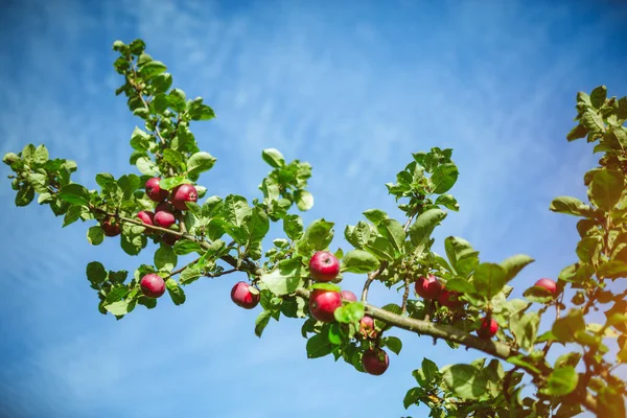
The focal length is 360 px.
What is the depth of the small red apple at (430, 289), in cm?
243.9
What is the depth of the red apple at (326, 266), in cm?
215.0
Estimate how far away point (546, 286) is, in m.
2.21
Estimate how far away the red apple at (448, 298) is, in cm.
235.2
